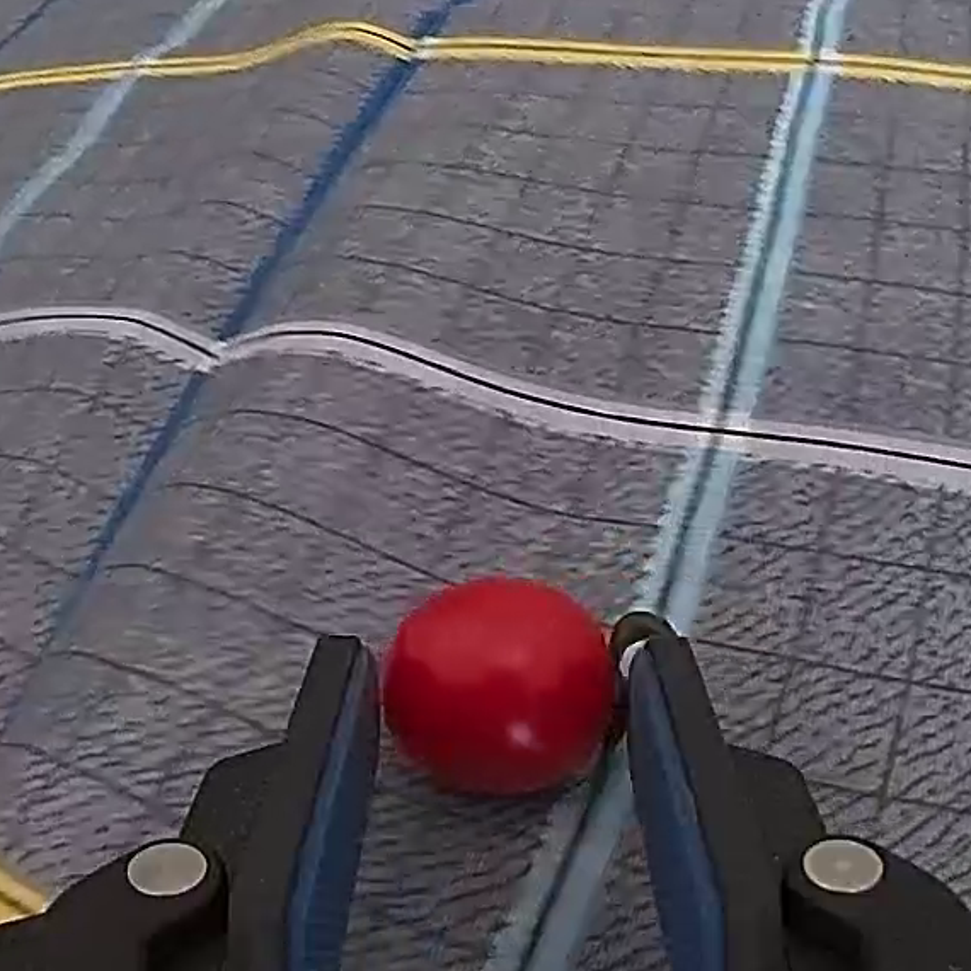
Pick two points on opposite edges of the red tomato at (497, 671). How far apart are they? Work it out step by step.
Physical size ≈ 2.6 cm
Opposite edges: (497, 574), (497, 798)
Size in the image = 798 - 574 = 224 px
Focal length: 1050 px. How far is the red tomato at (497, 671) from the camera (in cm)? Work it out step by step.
Distance = focal length × physical size / size in the image = 1050 × 2.6 / 224 = 12.2 cm
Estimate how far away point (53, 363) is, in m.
0.215
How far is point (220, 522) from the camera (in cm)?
17.5
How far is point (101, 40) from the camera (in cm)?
33.5
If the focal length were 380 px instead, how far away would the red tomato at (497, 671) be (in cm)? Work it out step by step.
Distance = focal length × physical size / size in the image = 380 × 2.6 / 224 = 4.4 cm
